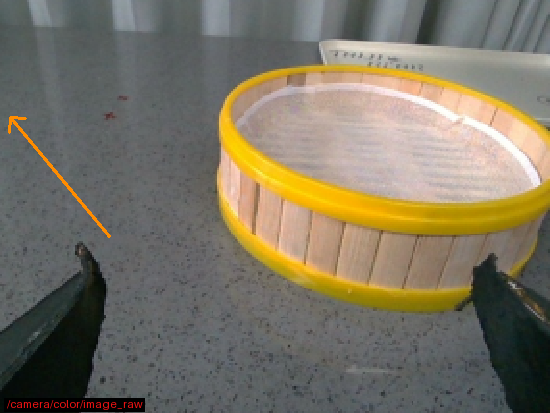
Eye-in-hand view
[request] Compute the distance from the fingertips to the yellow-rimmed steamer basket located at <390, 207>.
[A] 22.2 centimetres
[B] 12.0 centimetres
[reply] B
